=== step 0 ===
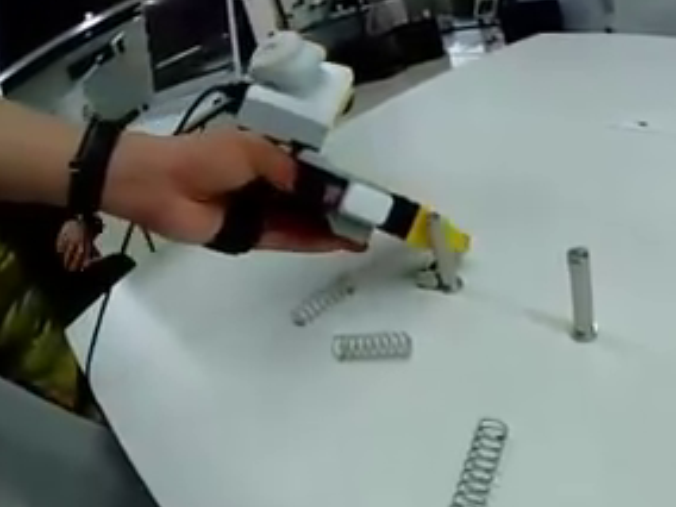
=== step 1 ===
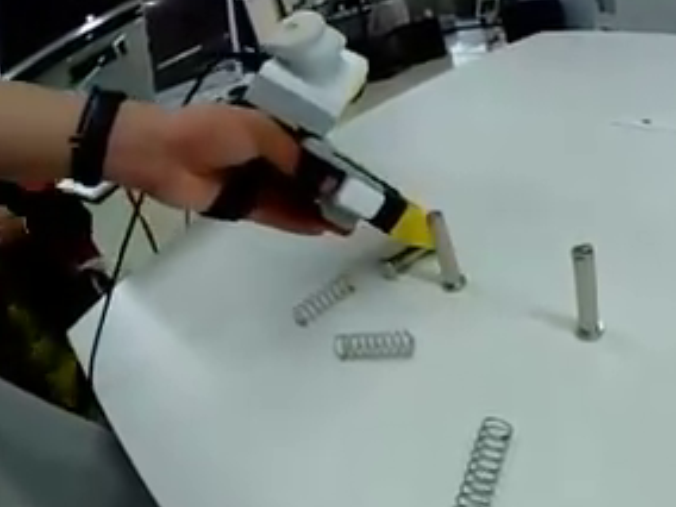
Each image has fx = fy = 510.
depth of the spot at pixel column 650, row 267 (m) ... 0.287
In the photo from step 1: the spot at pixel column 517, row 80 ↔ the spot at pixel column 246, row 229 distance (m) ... 0.509
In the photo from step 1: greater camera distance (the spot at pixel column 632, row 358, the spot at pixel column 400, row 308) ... spot at pixel column 400, row 308
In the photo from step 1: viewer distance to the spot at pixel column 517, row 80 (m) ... 0.778
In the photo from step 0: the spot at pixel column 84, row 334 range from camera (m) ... 0.565
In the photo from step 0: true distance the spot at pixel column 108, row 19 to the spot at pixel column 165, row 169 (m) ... 6.793
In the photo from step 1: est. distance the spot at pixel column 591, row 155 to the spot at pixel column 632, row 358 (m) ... 0.284
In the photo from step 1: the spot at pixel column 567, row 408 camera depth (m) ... 0.225
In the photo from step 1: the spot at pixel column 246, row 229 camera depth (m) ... 0.598
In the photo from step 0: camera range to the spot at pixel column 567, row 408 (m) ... 0.229
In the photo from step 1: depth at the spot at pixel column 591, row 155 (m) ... 0.453
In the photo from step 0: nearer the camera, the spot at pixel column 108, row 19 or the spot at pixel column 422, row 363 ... spot at pixel column 422, row 363
